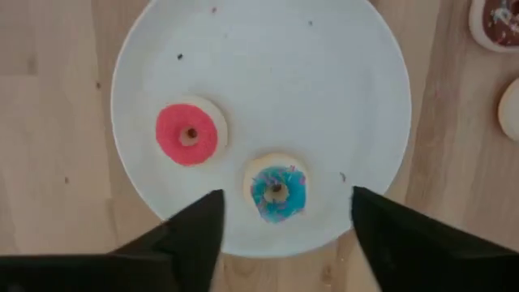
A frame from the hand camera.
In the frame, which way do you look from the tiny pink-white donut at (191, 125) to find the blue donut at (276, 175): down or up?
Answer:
down
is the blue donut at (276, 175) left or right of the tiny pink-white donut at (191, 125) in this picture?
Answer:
right
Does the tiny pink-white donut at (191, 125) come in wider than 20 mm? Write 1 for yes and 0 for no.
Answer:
1
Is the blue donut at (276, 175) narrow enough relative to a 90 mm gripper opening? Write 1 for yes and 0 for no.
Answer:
1
